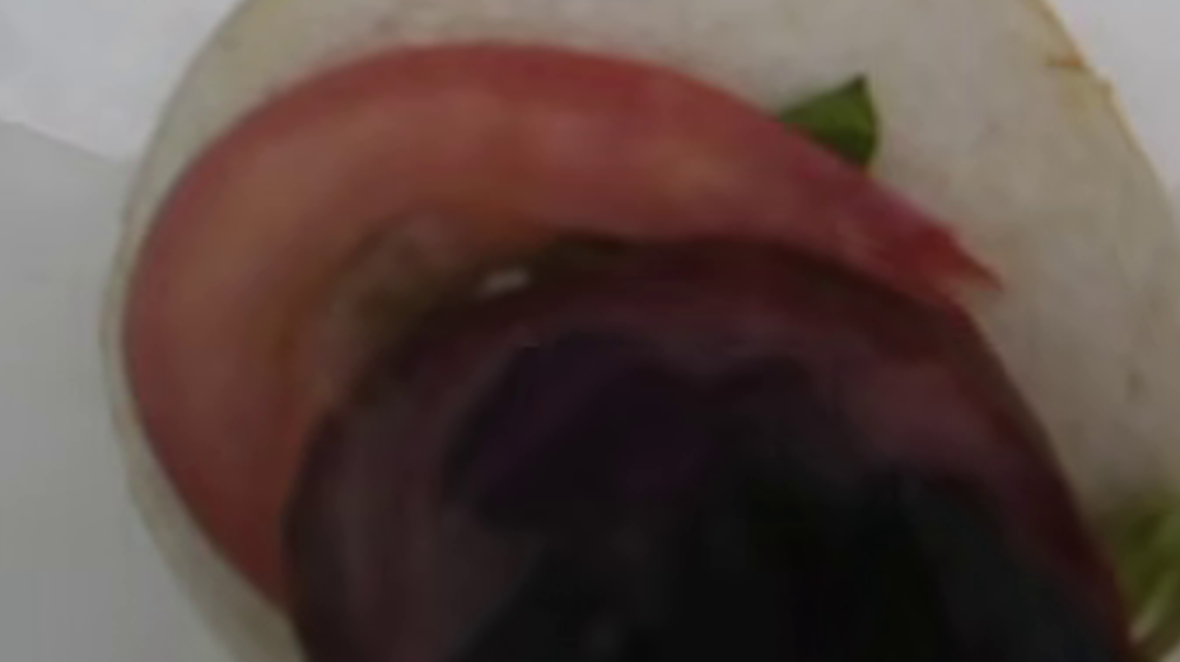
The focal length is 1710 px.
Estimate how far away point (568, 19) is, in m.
0.138
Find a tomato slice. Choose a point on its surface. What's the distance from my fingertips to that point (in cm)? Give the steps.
Where the fingertips would meet: at (796, 607), depth: about 12.1 cm
Tomato slice: at (407, 169), depth: about 13.1 cm
Forward = object depth - fingertip depth = 13.1 - 12.1 = 1.0 cm
Right of the fingertips: about -3.0 cm
Down from the fingertips: about -3.1 cm
Total distance = sqrt(forward^2 + right^2 + down^2) = sqrt(1.0^2 + (-3.0)^2 + (-3.1)^2) = 4.4 cm
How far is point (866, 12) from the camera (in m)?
0.140
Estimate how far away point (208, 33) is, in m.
0.149
